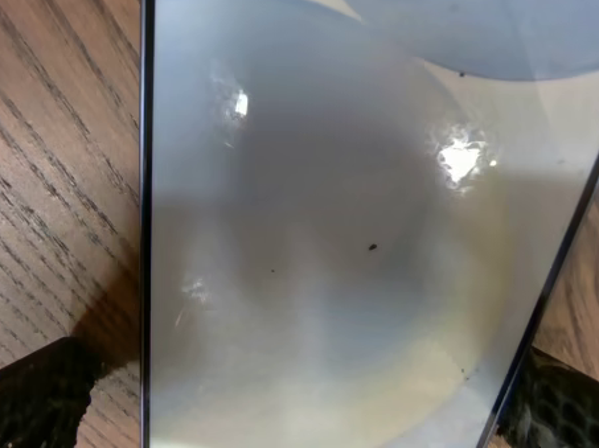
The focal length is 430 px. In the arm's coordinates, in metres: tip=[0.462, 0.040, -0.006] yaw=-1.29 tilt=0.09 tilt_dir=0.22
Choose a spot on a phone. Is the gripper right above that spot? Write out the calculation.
Phone: at (364, 210)
Where the gripper would land: (294, 361)
Error right in the picture ≈ 0.013 m
Error up in the picture ≈ 0.036 m
Picture right, in the arm's axes = (cos(yaw), sin(yaw)) = (cos(-1.29), sin(-1.29)) = (0.277, -0.961)
Picture up, in the arm's axes = (-sin(yaw), cos(yaw)) = (0.961, 0.277)
Move = error right × picture right + error up × picture up = 0.013 × (0.277, -0.961) + 0.036 × (0.961, 0.277) = (0.038, -0.003) m
Goal = tip + move = (0.462, 0.040) + (0.038, -0.003) = (0.500, 0.037) m
Length of the move = √(0.038² + (-0.003)²) = 0.038 m
Lined up (within 0.02 m)? 0.038 ≥ 0.02, so no
